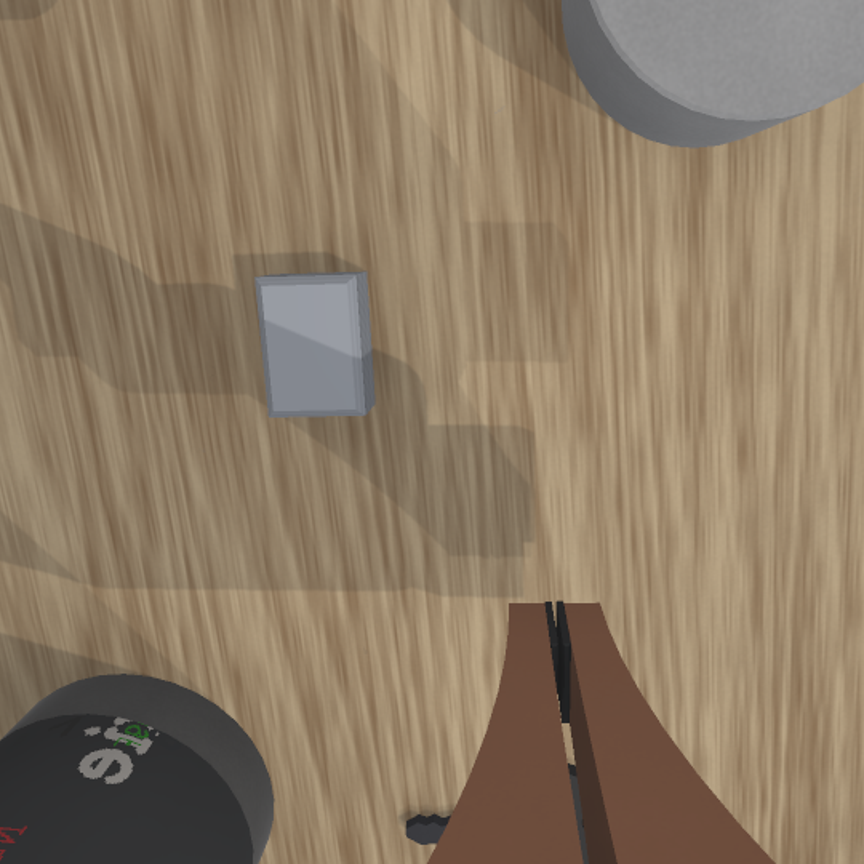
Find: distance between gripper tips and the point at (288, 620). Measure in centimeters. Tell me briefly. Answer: The fingertips are 5.9 centimeters from the point at (288, 620).
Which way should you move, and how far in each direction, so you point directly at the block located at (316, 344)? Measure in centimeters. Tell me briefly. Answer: Go 4.2 centimeters left and 5.2 centimeters up.
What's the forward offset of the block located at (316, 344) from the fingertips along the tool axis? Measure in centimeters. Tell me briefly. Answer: That'd be 1.0 centimeters.
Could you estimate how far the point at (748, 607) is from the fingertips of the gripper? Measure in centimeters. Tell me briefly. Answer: Close to 4.6 centimeters.
